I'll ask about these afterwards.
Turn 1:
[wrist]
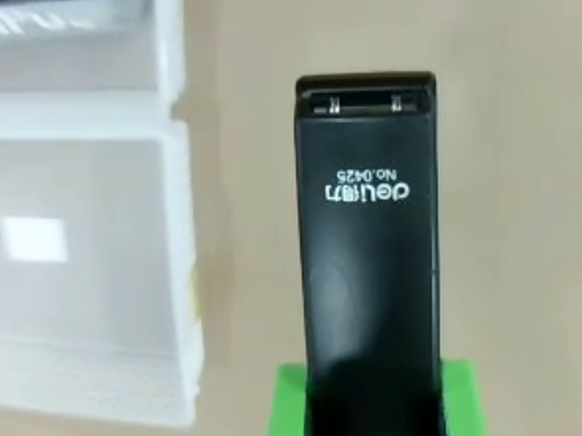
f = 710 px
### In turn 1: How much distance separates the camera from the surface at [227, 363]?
22.0 inches.

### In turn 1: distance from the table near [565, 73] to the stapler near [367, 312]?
14.9 inches.

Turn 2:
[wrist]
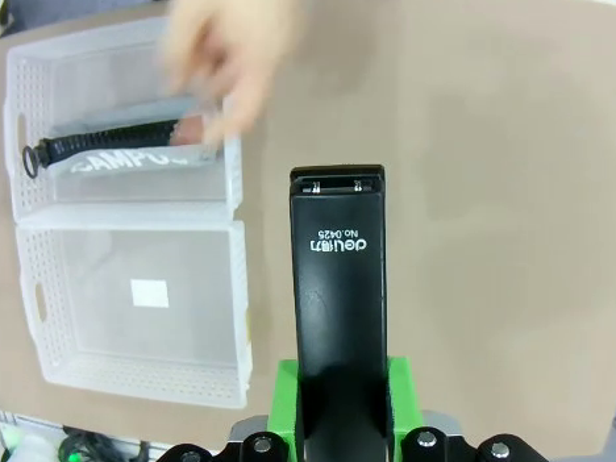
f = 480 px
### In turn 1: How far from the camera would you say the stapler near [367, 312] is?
5.1 inches.

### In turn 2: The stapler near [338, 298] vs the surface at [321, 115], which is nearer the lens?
The stapler near [338, 298].

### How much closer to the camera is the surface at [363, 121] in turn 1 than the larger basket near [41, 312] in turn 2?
17.4 inches.

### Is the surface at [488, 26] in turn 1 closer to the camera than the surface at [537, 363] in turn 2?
Yes.

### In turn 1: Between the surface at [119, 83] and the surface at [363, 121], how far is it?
15.7 inches.

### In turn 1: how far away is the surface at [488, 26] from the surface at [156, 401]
13.9 inches.

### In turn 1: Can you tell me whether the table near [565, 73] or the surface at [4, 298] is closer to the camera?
The table near [565, 73].

